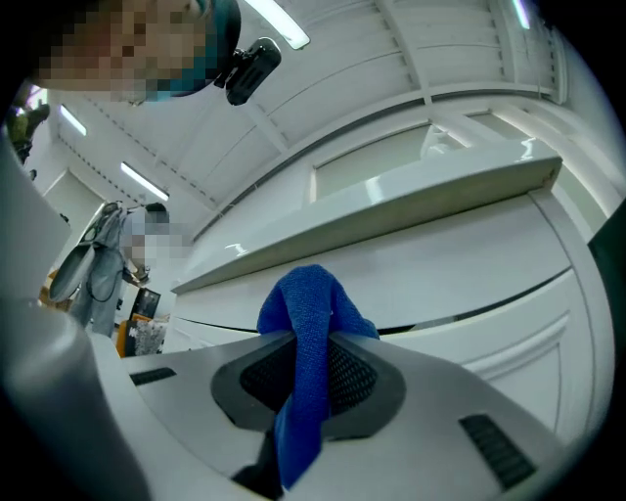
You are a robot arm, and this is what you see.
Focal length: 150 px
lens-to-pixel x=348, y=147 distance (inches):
60.2
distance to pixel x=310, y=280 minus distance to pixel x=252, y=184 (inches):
-82.2
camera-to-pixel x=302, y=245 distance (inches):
6.9
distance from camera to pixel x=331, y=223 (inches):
5.7
